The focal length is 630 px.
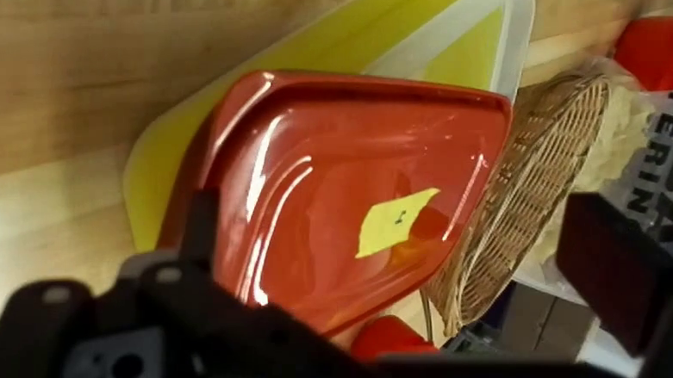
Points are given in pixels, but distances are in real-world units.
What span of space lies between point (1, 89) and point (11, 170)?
0.03 m

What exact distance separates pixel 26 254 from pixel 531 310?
6.532 feet

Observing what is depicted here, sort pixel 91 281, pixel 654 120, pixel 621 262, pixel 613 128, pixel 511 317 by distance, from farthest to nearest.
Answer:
pixel 511 317, pixel 613 128, pixel 654 120, pixel 91 281, pixel 621 262

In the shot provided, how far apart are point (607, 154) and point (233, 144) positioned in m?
0.68

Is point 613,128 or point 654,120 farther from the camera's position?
point 613,128

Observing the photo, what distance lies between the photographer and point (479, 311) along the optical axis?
1.835 ft

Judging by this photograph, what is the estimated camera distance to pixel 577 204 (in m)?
0.16

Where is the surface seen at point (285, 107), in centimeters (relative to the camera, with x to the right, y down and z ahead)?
(-1.5, -2.3, 17.8)

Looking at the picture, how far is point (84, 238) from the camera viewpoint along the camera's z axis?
246 mm

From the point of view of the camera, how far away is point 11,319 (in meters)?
0.10

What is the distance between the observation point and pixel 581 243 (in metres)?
0.16

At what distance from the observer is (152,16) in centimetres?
22.7

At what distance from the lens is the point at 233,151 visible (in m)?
0.17

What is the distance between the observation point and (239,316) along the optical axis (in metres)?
0.10

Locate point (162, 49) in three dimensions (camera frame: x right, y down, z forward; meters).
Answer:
(-0.067, -0.054, 0.236)

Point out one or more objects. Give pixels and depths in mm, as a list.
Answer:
- red lid (316, 185): 208 mm
- yellow label (393, 225): 273 mm

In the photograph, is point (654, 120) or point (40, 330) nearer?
point (40, 330)

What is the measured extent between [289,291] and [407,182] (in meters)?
0.07
